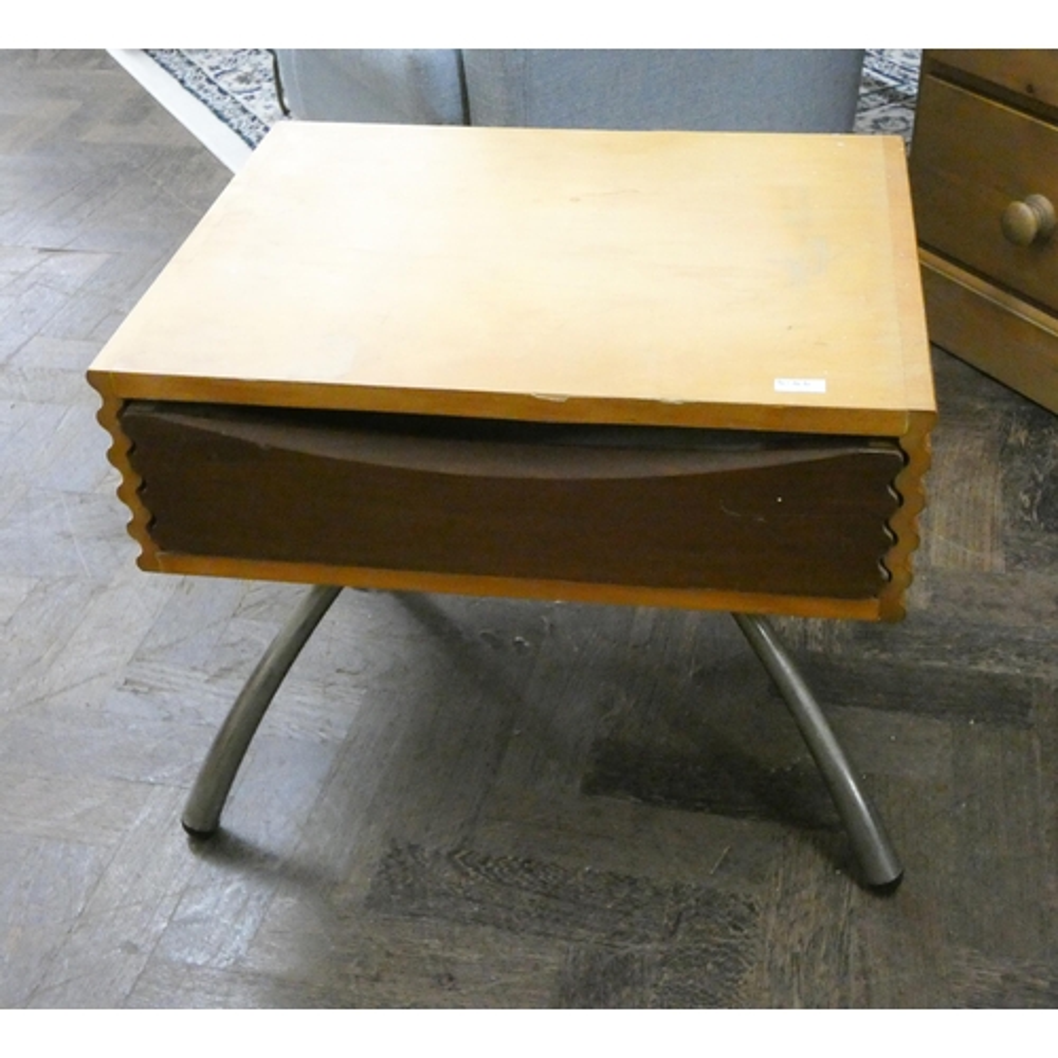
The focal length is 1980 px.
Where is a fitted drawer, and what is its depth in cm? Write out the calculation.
Position in the image: (521, 498)
Endpoints: (134, 466), (889, 517)
Span in pixels = √((889 − 134)² + (517 − 466)²) = 757 px
Actual span ≈ 54.5 cm
Distance from the camera = focal length × actual span ÷ span in pixels = 1980 × 54.5 ÷ 757 = 142.5 cm
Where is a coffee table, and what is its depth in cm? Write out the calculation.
Position in the image: (540, 384)
Endpoints: (89, 377), (927, 390)
Span in pixels = √((927 − 89)² + (390 − 377)²) = 838 px
Actual span ≈ 61.1 cm
Distance from the camera = focal length × actual span ÷ span in pixels = 1980 × 61.1 ÷ 838 = 144.4 cm
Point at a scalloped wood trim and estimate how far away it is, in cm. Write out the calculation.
Position in the image: (906, 515)
Endpoints: (891, 618), (921, 413)
Span in pixels = √((921 − 891)² + (618 − 413)²) = 207 px
Actual span ≈ 14.5 cm
Distance from the camera = focal length × actual span ÷ span in pixels = 1980 × 14.5 ÷ 207 = 138.7 cm
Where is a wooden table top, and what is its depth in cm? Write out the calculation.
Position in the image: (546, 282)
Endpoints: (147, 295), (915, 276)
Span in pixels = √((915 − 147)² + (295 − 276)²) = 768 px
Actual span ≈ 57.4 cm
Distance from the camera = focal length × actual span ÷ span in pixels = 1980 × 57.4 ÷ 768 = 148.0 cm
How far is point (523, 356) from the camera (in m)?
1.397
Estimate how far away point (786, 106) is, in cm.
217.9
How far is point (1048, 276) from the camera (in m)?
2.098
